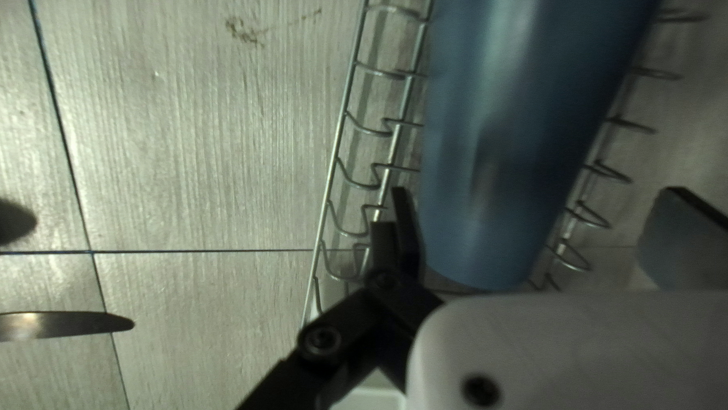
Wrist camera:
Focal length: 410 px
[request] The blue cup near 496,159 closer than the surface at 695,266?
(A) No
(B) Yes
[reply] A
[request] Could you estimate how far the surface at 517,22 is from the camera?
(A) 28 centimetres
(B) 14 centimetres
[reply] B
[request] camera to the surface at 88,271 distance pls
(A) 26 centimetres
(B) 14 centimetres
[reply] A
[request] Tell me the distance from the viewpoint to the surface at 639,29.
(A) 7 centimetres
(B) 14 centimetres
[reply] B
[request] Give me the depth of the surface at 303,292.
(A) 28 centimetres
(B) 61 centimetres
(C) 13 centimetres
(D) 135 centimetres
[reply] A
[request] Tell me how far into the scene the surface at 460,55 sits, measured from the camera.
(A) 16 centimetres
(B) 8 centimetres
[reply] A
